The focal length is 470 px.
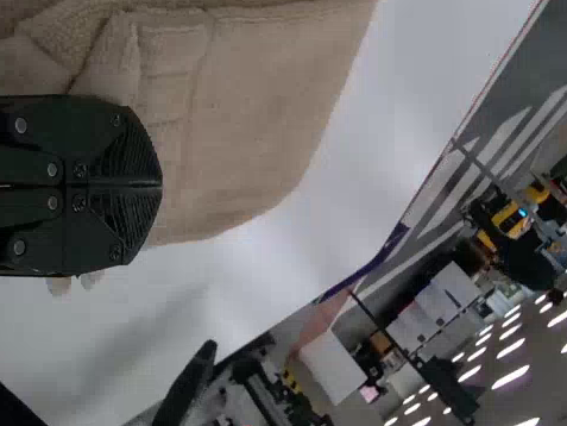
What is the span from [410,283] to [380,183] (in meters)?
8.621

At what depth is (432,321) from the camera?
8.612 metres

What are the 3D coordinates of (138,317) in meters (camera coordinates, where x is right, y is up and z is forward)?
(-0.141, -0.102, 0.476)

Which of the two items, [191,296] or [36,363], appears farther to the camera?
[191,296]

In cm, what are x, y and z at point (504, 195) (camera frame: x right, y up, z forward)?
(344.5, 26.6, 702.1)

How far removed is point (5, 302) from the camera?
0.329 metres

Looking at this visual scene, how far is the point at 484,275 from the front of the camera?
957.8 cm

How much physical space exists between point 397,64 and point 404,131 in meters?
0.145

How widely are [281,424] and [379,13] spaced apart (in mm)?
3668

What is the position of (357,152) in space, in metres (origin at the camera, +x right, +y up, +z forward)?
(0.081, 0.066, 0.504)

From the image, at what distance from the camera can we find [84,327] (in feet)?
1.402

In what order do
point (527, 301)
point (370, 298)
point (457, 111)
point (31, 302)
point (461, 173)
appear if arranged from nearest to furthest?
point (31, 302)
point (457, 111)
point (461, 173)
point (370, 298)
point (527, 301)

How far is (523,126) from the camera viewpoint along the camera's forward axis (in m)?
5.084

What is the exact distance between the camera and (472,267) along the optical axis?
9221 mm

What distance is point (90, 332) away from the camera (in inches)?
17.30

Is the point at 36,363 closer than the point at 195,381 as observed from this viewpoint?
Yes

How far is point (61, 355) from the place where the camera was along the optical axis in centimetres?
43.6

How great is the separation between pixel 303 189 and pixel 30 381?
0.305 meters

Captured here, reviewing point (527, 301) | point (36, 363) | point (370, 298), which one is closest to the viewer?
point (36, 363)

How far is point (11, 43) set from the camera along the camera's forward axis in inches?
7.56

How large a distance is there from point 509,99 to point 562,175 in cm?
733.6

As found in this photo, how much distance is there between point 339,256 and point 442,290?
27.589ft

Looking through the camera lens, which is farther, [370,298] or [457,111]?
[370,298]
